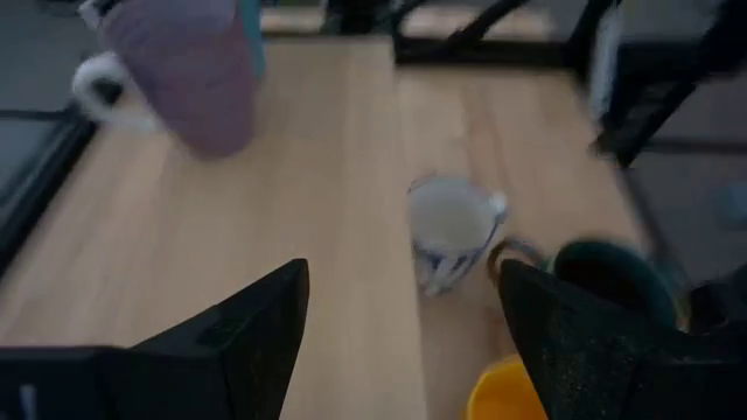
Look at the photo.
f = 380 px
Which appears later when sweeping across the photo from right to left, the white handle at (99, 68) or the teal mug at (602, 267)? Answer: the white handle
Which side of the teal mug at (602, 267), right or left in the camera view, faces away from the white handle at (99, 68)? Answer: right
Suppose a haze effect is added that grows stronger toward the bottom of the picture; which of the teal mug at (602, 267) or the white handle at (99, 68) looks hazier? Answer: the teal mug
